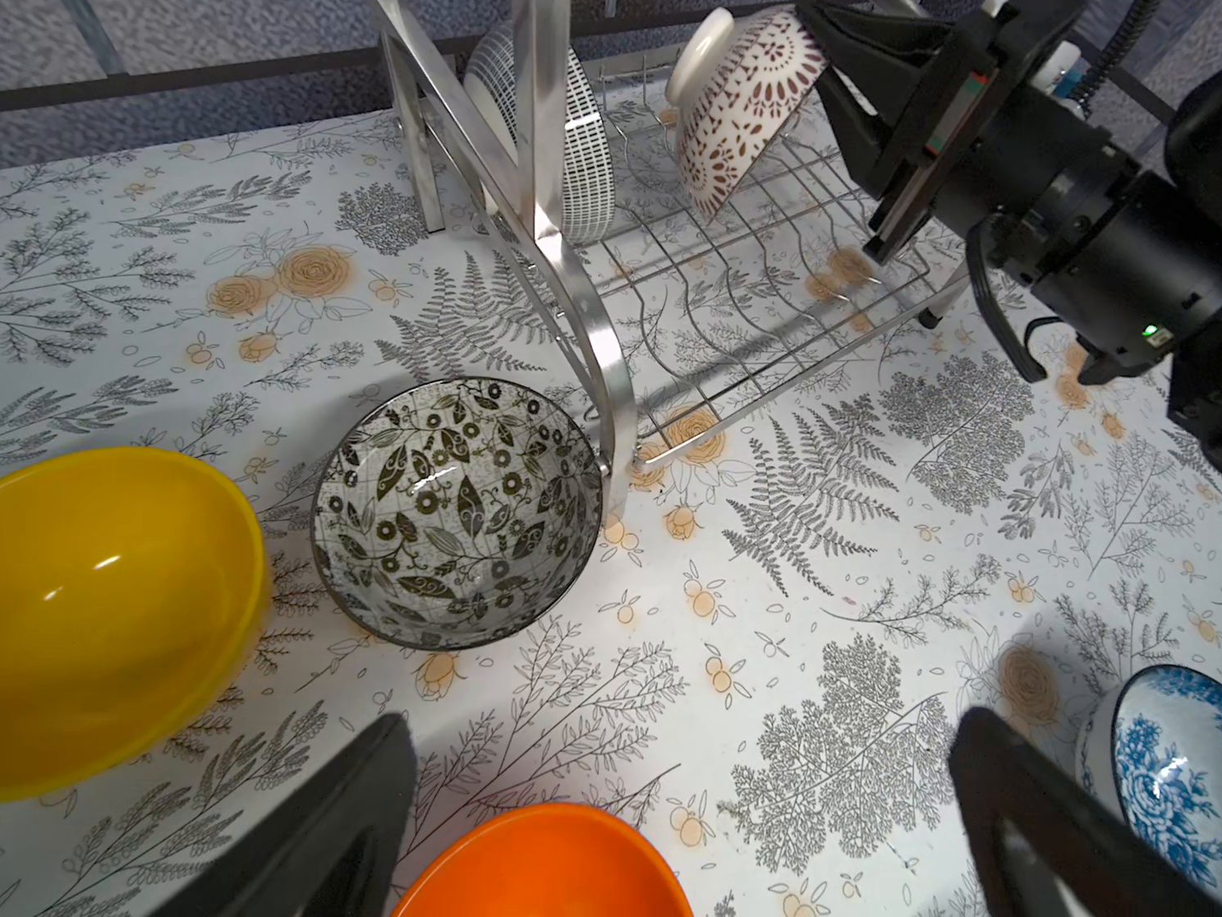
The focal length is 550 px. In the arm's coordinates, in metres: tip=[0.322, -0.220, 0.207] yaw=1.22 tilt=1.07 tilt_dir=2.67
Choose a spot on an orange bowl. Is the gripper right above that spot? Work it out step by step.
Orange bowl: pixel (548, 863)
Going straight down, the gripper lands at: (585, 784)
Error right in the image ~ -0.014 m
Error up in the image ~ -0.024 m
Image right, in the arm's axes = (cos(yaw), sin(yaw)) = (cos(1.22), sin(1.22)) = (0.344, 0.939)
Image up, in the arm's axes = (-sin(yaw), cos(yaw)) = (-0.939, 0.344)
Move = error right * image right + error up * image up = -0.014 * (0.344, 0.939) + (-0.024) * (-0.939, 0.344) = (0.018, -0.021) m
Goal = tip + move = (0.322, -0.220) + (0.018, -0.021) = (0.340, -0.241) m
Distance to move = sqrt(0.018**2 + (-0.021)**2) = 0.028 m
Lined up (within 0.02 m)? 0.028 >= 0.02, so no
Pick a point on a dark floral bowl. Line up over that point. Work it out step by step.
Dark floral bowl: pixel (455, 513)
Going straight down, the gripper lands at: (585, 784)
Error right in the image ~ -0.078 m
Error up in the image ~ 0.110 m
Image right, in the arm's axes = (cos(yaw), sin(yaw)) = (cos(1.22), sin(1.22)) = (0.344, 0.939)
Image up, in the arm's axes = (-sin(yaw), cos(yaw)) = (-0.939, 0.344)
Move = error right * image right + error up * image up = -0.078 * (0.344, 0.939) + 0.110 * (-0.939, 0.344) = (-0.130, -0.035) m
Goal = tip + move = (0.322, -0.220) + (-0.130, -0.035) = (0.192, -0.255) m
Distance to move = sqrt((-0.130)**2 + (-0.035)**2) = 0.135 m
Already lined up (within 0.02 m)? 0.135 >= 0.02, so no
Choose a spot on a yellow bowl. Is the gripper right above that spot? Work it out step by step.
Yellow bowl: pixel (68, 613)
Going straight down, the gripper lands at: (585, 784)
Error right in the image ~ -0.212 m
Error up in the image ~ 0.052 m
Image right, in the arm's axes = (cos(yaw), sin(yaw)) = (cos(1.22), sin(1.22)) = (0.344, 0.939)
Image up, in the arm's axes = (-sin(yaw), cos(yaw)) = (-0.939, 0.344)
Move = error right * image right + error up * image up = -0.212 * (0.344, 0.939) + 0.052 * (-0.939, 0.344) = (-0.122, -0.181) m
Goal = tip + move = (0.322, -0.220) + (-0.122, -0.181) = (0.200, -0.401) m
Distance to move = sqrt((-0.122)**2 + (-0.181)**2) = 0.218 m
Lined up (within 0.02 m)? 0.218 >= 0.02, so no
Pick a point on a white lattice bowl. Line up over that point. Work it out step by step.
White lattice bowl: pixel (585, 152)
Going straight down, the gripper lands at: (585, 784)
Error right in the image ~ -0.032 m
Error up in the image ~ 0.246 m
Image right, in the arm's axes = (cos(yaw), sin(yaw)) = (cos(1.22), sin(1.22)) = (0.344, 0.939)
Image up, in the arm's axes = (-sin(yaw), cos(yaw)) = (-0.939, 0.344)
Move = error right * image right + error up * image up = -0.032 * (0.344, 0.939) + 0.246 * (-0.939, 0.344) = (-0.242, 0.055) m
Goal = tip + move = (0.322, -0.220) + (-0.242, 0.055) = (0.080, -0.165) m
Distance to move = sqrt((-0.242)**2 + 0.055**2) = 0.248 m
Already lined up (within 0.02 m)? 0.248 >= 0.02, so no
